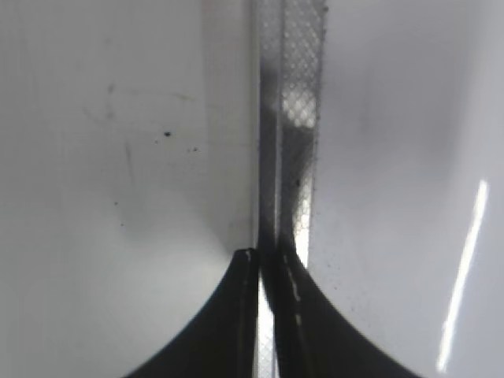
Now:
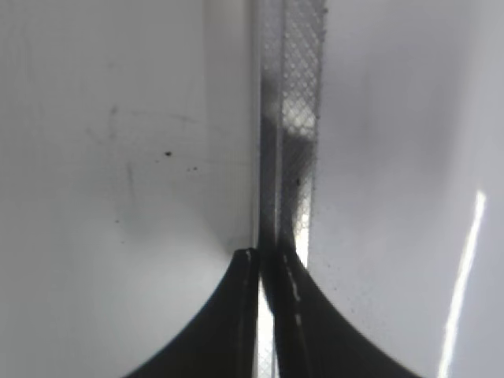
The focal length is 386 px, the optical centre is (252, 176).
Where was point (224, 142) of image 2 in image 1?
[222, 130]
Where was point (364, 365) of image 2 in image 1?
on the gripper
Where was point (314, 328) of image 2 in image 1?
on the gripper
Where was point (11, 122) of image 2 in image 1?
[2, 109]
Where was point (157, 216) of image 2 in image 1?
[155, 206]
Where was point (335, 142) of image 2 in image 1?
[337, 130]
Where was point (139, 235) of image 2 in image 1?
[137, 224]
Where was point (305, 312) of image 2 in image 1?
on the gripper
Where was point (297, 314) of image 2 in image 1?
on the gripper
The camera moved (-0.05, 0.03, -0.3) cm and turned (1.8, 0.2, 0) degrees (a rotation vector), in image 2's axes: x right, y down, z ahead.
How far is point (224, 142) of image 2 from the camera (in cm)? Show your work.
Match in image 1: (222, 130)
Lens distortion: small
With the camera's turn undone = (222, 130) rotated by (-1.8, -0.2, 0) degrees = (221, 142)
Shift in x = 221 - 224 = -3 px, too small to triangulate
Estimated depth ≈ 10.5 cm
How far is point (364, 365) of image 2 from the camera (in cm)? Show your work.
Match in image 1: it moves with the camera, so can't triangulate
Estimated depth ≈ 6.4 cm
